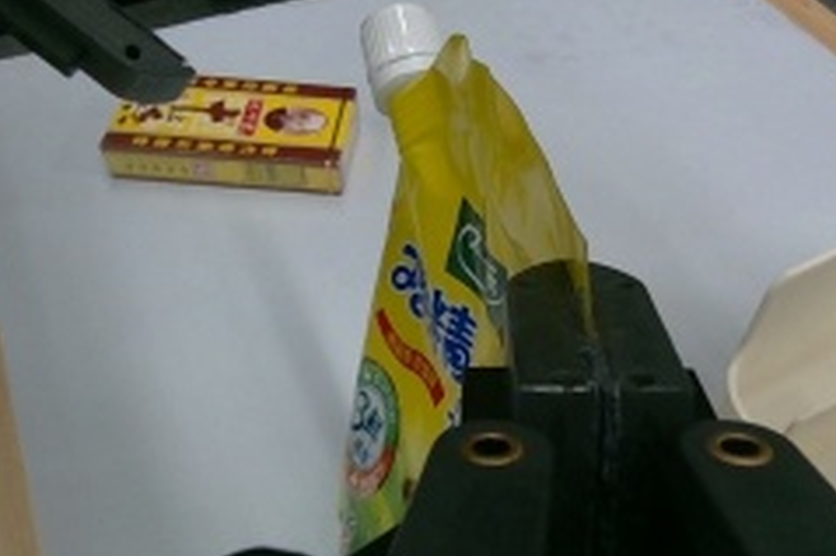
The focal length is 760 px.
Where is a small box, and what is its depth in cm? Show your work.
Location: (236, 134)
Opposite edges: (111, 122), (352, 141)
Apparent span = sqrt((352 - 111)^2 + (141 - 122)^2) = 242 px
Real span ≈ 12.5 cm
Distance = focal length * real span / apparent span = 760 * 12.5 / 242 = 39.3 cm
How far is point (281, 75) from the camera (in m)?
0.453
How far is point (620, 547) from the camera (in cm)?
8.1
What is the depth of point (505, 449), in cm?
7.3
